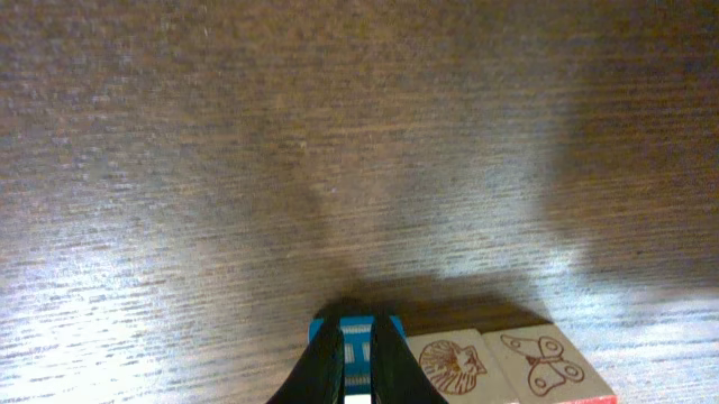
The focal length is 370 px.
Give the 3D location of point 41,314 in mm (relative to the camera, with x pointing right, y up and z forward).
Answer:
(-97, -34, 109)

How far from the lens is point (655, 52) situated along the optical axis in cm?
9.9

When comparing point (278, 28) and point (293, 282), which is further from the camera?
point (293, 282)

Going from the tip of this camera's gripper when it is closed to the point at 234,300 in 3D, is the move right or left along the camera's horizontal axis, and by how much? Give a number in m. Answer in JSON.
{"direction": "left", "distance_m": 0.039}

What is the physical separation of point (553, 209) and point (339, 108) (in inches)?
2.91

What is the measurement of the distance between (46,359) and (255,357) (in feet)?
0.214

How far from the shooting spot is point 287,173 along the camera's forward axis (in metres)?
0.101

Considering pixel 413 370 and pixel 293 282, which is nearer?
pixel 413 370

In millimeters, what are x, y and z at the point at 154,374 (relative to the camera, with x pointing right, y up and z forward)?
(-70, -58, 123)

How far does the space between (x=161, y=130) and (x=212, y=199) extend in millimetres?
22

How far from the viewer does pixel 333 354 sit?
0.235 ft

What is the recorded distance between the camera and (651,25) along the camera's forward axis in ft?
0.315

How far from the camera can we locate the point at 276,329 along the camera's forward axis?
0.121 metres

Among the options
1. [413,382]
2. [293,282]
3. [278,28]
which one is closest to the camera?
[413,382]

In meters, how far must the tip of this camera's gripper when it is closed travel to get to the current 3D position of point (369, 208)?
0.035

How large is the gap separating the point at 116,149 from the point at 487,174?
0.333ft

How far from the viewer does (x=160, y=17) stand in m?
0.083

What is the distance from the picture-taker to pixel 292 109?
0.310 feet

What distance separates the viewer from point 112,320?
0.113m

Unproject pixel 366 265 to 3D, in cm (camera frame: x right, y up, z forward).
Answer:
(0.2, -2.0, 11.5)

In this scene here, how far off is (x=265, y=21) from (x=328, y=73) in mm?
19

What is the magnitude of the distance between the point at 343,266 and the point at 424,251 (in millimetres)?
26

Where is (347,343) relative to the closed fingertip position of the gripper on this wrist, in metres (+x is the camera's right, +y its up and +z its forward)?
(-0.003, -0.008, 0.013)

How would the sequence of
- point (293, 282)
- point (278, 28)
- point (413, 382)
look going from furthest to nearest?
point (293, 282), point (278, 28), point (413, 382)

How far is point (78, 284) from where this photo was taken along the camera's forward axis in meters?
0.107

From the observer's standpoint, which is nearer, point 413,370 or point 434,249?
point 413,370

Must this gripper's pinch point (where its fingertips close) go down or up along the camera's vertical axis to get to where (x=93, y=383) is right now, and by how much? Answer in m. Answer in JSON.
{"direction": "down", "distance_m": 0.027}
